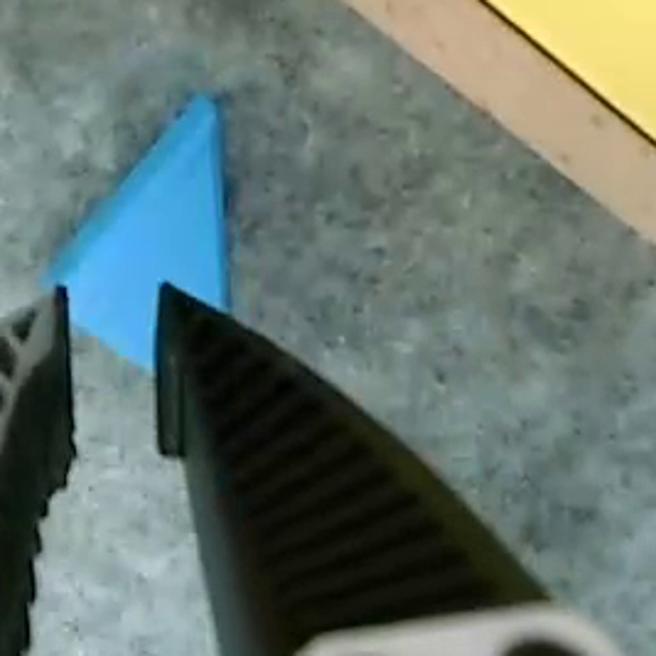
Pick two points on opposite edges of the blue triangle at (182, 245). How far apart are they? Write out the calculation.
Physical size ≈ 2.0 cm
Edge pixels: (119, 189), (227, 286)
Size in the image = √((227 − 119)² + (286 − 189)²) = 145 px
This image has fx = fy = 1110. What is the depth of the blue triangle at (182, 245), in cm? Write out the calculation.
Distance from the camera = focal length × physical size / size in the image = 1110 × 2.0 / 145 = 15.3 cm
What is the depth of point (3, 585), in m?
0.095
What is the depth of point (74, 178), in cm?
14.9
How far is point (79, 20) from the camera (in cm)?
14.0
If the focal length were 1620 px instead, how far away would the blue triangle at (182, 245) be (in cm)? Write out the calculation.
Distance from the camera = focal length × physical size / size in the image = 1620 × 2.0 / 145 = 22.3 cm
